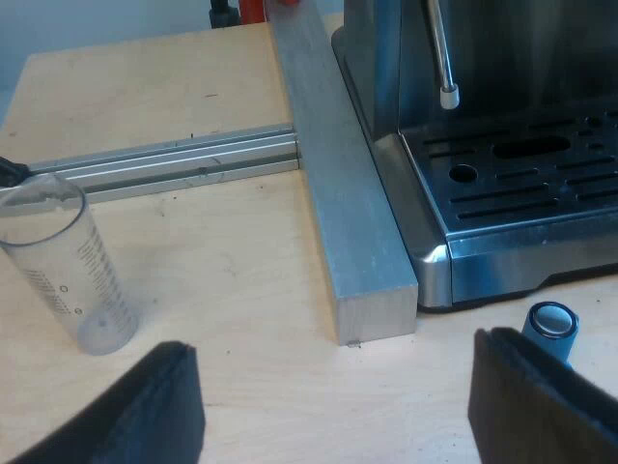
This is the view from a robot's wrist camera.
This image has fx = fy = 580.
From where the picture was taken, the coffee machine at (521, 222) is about 36.5 cm away.
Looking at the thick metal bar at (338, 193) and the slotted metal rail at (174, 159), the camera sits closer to the thick metal bar.
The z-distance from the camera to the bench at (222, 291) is 41.8 cm.
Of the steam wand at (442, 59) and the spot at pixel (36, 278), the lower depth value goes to the spot at pixel (36, 278).
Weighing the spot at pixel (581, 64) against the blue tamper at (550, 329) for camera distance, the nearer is the blue tamper at (550, 329).
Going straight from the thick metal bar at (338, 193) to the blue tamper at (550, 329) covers 16.8 cm.
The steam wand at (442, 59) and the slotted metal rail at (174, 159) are 22.6 cm apart.
